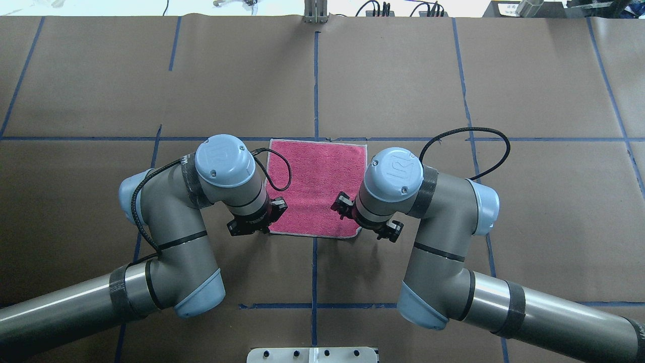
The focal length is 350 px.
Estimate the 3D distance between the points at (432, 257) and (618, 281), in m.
0.594
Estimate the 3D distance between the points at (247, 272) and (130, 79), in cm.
61.9
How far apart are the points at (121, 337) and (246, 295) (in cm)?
26.5
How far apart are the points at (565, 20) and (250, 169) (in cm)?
107.3
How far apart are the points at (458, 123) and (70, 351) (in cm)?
102.2
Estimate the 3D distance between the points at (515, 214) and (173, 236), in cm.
74.1
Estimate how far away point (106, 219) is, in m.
0.821
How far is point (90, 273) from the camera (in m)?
0.771
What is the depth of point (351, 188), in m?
0.849
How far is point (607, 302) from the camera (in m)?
0.765
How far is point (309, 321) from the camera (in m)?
0.743
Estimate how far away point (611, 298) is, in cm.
76.7
